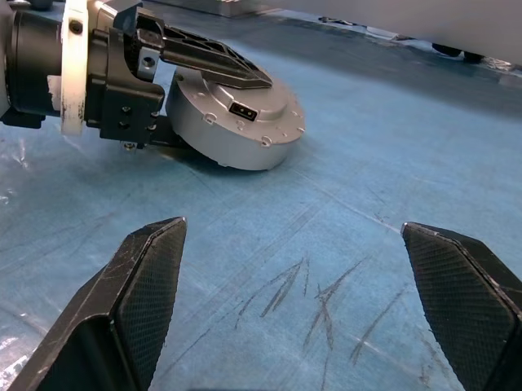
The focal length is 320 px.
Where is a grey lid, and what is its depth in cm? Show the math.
Location: (244, 110)
Edge pixels: (167, 113), (303, 129)
Size in pixels = √((303 − 167)² + (129 − 113)²) = 137 px
Physical size ≈ 8.9 cm
Depth = focal length × physical size ÷ size in pixels = 320 × 8.9 ÷ 137 = 20.8 cm
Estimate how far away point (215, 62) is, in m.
0.186
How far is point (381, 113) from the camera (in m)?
0.324
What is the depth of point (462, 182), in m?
0.227
